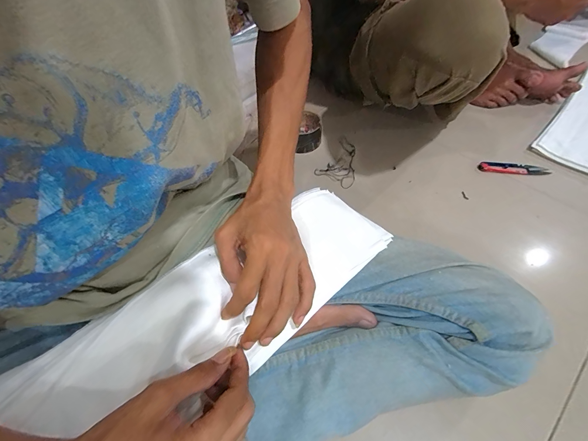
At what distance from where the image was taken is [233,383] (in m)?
0.23

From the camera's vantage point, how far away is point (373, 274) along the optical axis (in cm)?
30.9

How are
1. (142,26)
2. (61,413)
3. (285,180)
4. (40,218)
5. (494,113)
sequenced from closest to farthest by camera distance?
(142,26)
(40,218)
(61,413)
(285,180)
(494,113)

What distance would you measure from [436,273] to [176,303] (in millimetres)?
262

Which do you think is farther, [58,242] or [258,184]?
[258,184]

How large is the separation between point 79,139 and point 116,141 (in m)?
0.02

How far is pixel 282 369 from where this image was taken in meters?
0.29

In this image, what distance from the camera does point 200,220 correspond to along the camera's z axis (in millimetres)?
300

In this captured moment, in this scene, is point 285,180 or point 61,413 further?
point 285,180

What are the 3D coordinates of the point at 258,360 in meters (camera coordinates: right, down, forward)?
(-0.035, 0.138, 0.280)

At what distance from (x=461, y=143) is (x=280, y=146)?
0.46 m

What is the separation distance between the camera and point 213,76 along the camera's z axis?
216 millimetres

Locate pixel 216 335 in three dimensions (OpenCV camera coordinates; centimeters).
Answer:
(-7.3, 10.9, 27.0)

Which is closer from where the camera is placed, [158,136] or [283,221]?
[158,136]

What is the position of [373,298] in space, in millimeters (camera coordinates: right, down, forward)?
(84, 83, 302)

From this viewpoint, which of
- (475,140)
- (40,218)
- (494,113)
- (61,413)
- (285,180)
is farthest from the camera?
(494,113)

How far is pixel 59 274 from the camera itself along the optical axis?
222 mm

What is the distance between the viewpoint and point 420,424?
0.33 meters

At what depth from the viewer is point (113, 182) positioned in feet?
0.68

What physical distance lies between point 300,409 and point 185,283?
0.16 metres

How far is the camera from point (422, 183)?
0.53 metres

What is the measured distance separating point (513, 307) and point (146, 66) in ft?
1.21

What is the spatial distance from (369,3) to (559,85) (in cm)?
51.1
